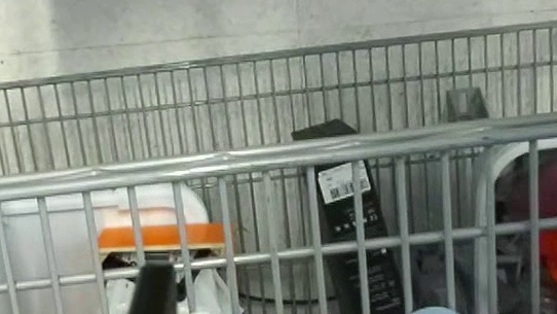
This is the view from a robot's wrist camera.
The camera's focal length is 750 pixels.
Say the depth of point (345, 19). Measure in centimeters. 103.3 cm.
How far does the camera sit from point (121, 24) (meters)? 1.009 m.
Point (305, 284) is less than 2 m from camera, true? Yep.
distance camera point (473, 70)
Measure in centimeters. 97.9 cm.
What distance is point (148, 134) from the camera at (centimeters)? 98.6 cm.
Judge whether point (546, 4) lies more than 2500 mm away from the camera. Nope.
